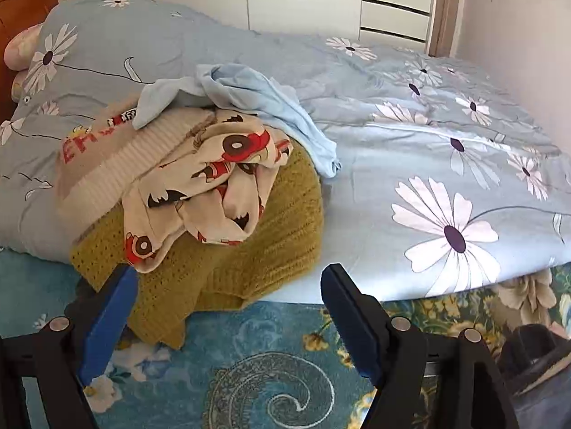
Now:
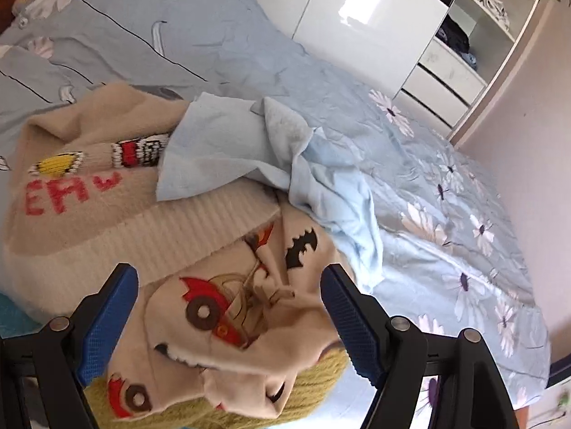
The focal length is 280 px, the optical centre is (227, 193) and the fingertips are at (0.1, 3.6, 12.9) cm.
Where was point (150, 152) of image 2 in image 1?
[130, 116]
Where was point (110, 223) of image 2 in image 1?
[113, 151]
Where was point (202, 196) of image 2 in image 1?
[160, 120]
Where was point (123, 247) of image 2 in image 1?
[123, 161]
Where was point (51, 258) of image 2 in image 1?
[83, 180]
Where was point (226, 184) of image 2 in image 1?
[169, 107]
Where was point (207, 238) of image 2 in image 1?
[169, 140]
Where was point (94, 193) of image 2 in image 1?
[100, 137]
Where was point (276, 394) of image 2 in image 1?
[240, 218]
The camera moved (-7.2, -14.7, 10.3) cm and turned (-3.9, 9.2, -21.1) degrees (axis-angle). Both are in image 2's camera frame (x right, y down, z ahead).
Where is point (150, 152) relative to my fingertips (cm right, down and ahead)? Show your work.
Match in image 1: (130, 116)
Lens distortion: too large to triangulate
Depth ≈ 21.5 cm
Right of the camera ≈ -6.1 cm
Down from the camera ≈ -3.2 cm
From the fingertips = (right, down, depth) - fingertips = (-6.1, -3.2, 21.5) - (0.1, 3.6, 12.9) = (-6.2, -6.8, 8.6) cm
Between the fingers? no
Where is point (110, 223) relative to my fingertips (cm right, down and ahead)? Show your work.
Match in image 1: (113, 151)
Lens distortion: too large to triangulate
Depth ≈ 18.6 cm
Right of the camera ≈ -8.3 cm
Down from the camera ≈ 2.1 cm
From the fingertips = (right, down, depth) - fingertips = (-8.3, 2.1, 18.6) - (0.1, 3.6, 12.9) = (-8.4, -1.5, 5.7) cm
Between the fingers? no
